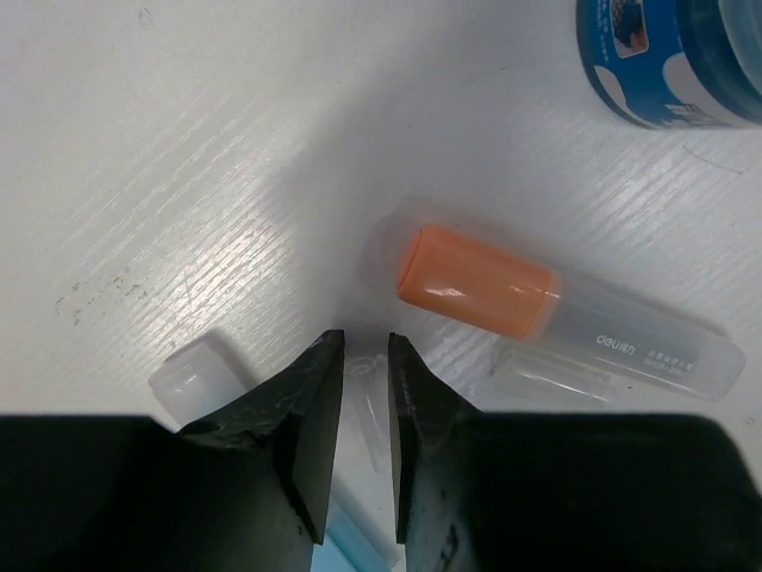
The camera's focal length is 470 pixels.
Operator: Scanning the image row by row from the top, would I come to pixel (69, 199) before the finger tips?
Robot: Yes.
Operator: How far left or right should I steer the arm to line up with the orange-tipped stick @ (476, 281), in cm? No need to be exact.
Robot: Right 3 cm.
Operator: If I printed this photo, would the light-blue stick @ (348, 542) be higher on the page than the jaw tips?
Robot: No.
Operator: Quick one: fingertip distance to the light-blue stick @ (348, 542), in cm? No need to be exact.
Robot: 7 cm.
